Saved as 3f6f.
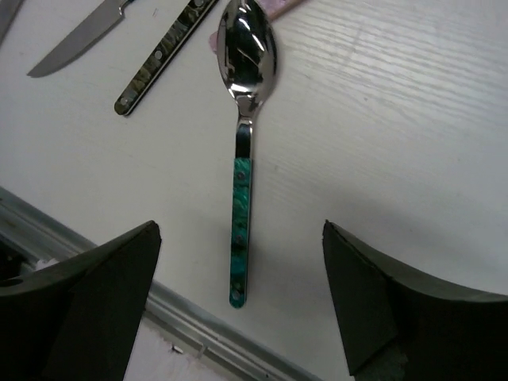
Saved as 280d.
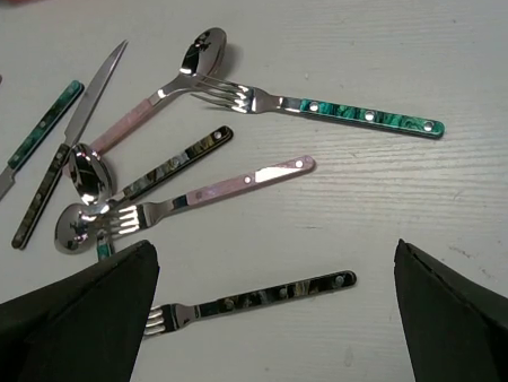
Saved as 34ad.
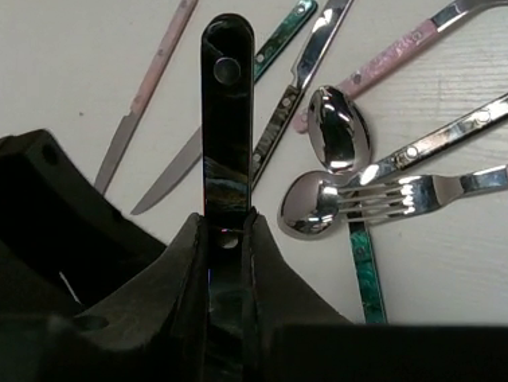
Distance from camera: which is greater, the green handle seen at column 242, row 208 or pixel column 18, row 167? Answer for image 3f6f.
pixel column 18, row 167

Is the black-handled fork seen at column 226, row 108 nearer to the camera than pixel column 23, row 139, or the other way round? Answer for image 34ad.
the black-handled fork seen at column 226, row 108

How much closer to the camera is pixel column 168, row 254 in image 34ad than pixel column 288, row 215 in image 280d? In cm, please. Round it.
25 cm

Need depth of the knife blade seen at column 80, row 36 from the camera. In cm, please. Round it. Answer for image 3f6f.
25 cm

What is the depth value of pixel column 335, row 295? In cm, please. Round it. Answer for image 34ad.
36 cm

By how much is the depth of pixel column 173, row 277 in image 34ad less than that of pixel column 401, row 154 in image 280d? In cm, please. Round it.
24 cm

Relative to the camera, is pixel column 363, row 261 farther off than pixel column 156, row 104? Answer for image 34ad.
no

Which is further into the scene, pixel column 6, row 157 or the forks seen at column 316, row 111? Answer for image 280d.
pixel column 6, row 157

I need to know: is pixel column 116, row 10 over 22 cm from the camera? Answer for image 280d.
yes

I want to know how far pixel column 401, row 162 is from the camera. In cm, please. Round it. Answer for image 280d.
34 cm

